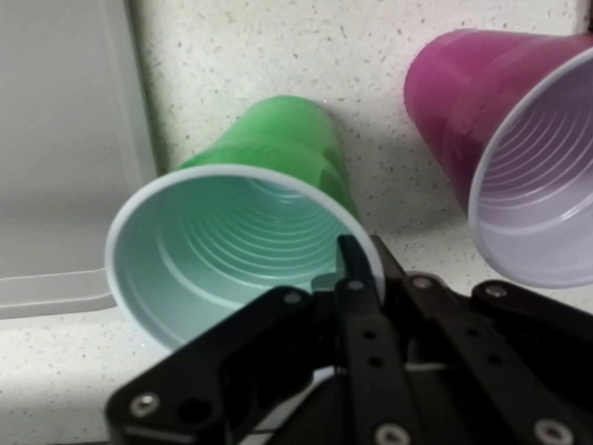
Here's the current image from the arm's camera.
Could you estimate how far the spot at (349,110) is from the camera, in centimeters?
Roughly 25.1 centimeters from the viewpoint.
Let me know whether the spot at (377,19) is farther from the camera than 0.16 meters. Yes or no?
yes
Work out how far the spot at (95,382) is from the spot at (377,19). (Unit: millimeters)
About 311 millimeters.
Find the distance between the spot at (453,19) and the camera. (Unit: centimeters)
About 23.3 centimeters from the camera.
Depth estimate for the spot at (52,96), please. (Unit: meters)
Approximately 0.222 meters.
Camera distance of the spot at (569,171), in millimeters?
It's about 206 millimeters away.
